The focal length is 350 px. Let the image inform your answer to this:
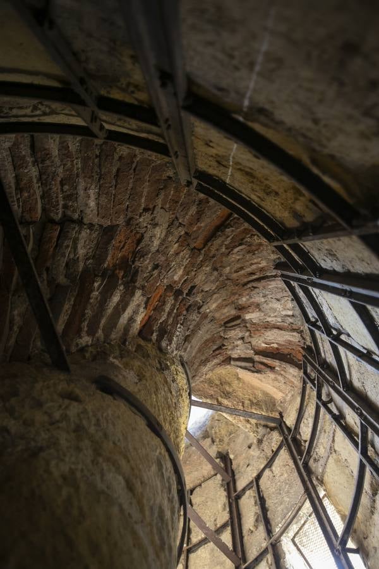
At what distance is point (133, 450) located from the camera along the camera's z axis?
1582mm

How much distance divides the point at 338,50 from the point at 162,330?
2.43 metres

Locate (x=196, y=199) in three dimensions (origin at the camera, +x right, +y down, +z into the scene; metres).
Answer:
(0.05, -0.60, 2.43)

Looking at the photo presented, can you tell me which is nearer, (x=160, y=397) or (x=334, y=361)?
(x=160, y=397)

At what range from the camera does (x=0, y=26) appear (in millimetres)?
1008

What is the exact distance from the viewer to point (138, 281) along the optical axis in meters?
2.47

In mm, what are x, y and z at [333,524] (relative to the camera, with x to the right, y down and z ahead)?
(1456, 2419, 3484)

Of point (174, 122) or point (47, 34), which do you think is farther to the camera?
point (174, 122)

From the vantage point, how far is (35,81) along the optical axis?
1.24m

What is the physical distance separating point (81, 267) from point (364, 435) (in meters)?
2.36

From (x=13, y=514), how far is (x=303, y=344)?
10.9ft

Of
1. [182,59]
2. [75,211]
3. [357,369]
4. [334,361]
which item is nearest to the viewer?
[182,59]

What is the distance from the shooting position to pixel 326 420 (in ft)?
12.2

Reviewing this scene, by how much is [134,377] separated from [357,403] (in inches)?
61.5

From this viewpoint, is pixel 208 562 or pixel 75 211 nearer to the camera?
pixel 75 211

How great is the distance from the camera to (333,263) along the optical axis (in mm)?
1645

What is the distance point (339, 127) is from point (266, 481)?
16.1ft

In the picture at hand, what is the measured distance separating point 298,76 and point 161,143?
90cm

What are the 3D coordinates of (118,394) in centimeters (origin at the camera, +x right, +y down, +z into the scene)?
(-37, 57, 180)

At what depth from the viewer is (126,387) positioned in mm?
1975

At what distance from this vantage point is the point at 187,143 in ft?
4.65

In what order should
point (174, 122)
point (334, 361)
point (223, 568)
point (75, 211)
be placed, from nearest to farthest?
point (174, 122) → point (75, 211) → point (334, 361) → point (223, 568)

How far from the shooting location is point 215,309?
3.57 m
